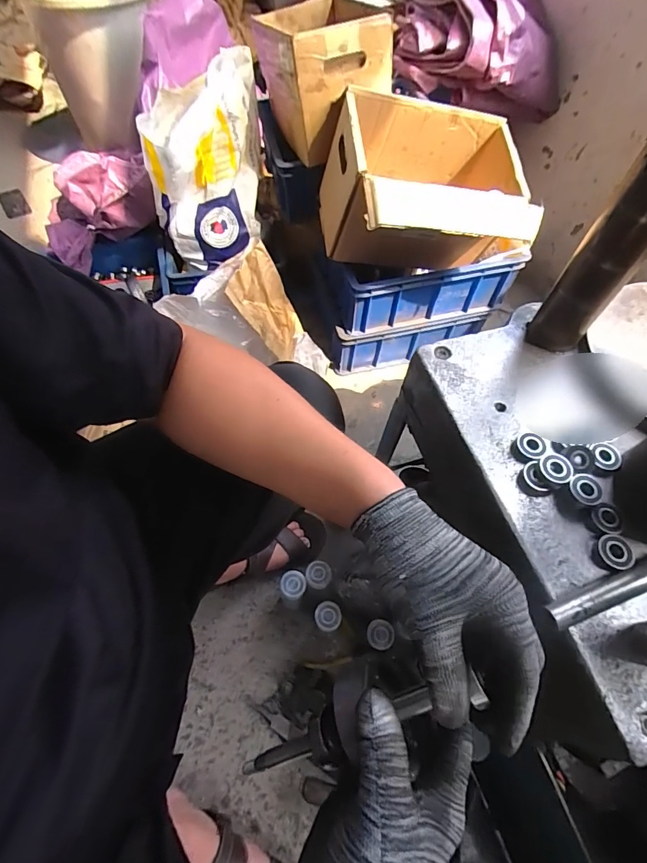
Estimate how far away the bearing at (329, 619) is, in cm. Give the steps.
Endpoints: (327, 601), (327, 633)
Actual span ~ 5.3 cm
Apparent span = 633 - 601 = 32 px
Focal length ~ 420 px
Distance from the camera = focal length * actual span / apparent span = 420 * 5.3 / 32 = 69.6 cm
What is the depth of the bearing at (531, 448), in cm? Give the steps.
Endpoints: (510, 448), (547, 448)
Actual span ~ 4.1 cm
Apparent span = 547 - 510 = 37 px
Distance from the camera = focal length * actual span / apparent span = 420 * 4.1 / 37 = 46.5 cm
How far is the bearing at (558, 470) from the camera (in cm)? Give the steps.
Endpoints: (539, 470), (573, 470)
Actual span ~ 3.7 cm
Apparent span = 573 - 539 = 34 px
Distance from the camera = focal length * actual span / apparent span = 420 * 3.7 / 34 = 45.7 cm
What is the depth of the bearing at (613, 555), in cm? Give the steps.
Endpoints: (592, 557), (635, 557)
Actual span ~ 4.3 cm
Apparent span = 635 - 592 = 43 px
Distance from the camera = focal length * actual span / apparent span = 420 * 4.3 / 43 = 42.0 cm
